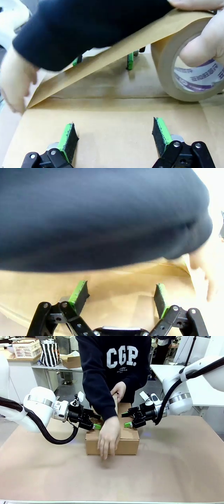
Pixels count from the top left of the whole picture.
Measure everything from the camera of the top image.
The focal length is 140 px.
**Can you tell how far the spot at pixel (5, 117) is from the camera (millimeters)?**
319 millimeters

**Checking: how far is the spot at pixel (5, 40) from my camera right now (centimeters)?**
47.8 centimeters

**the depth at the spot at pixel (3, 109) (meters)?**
0.342 meters

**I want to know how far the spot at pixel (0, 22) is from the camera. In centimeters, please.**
42.7 centimeters

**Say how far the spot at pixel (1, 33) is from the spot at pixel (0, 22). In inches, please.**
1.9 inches

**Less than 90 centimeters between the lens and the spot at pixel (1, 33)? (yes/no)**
yes

